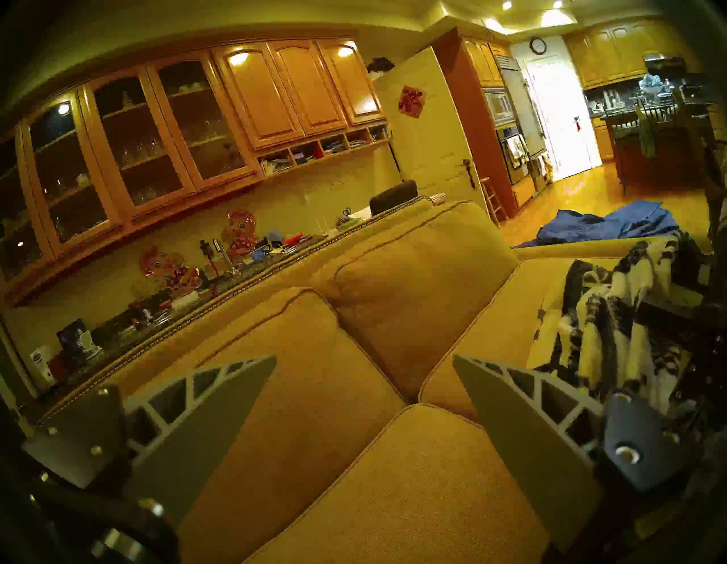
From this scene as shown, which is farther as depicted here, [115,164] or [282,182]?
[282,182]

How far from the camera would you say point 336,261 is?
649mm

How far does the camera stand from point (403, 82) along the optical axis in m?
2.468

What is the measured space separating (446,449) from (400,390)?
0.214 metres

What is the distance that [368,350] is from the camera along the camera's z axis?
1.899ft

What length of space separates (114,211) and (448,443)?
5.933 ft

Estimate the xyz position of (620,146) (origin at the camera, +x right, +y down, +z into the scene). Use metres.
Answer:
(2.900, -1.527, 2.477)

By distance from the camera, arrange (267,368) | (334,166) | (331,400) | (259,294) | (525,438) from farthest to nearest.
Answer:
(334,166) > (259,294) > (331,400) > (267,368) > (525,438)

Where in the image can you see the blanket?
[614, 314]

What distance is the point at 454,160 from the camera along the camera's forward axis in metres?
2.558

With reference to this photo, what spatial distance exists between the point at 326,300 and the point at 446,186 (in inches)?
99.07

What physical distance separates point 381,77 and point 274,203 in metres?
1.741

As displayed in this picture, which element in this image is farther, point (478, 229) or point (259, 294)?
point (478, 229)

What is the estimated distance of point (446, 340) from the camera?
590 mm

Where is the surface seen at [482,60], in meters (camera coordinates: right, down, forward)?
(1.479, -2.738, 2.957)

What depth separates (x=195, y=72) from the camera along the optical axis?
148.2 centimetres

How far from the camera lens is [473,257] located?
71.4 cm

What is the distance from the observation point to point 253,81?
1695mm
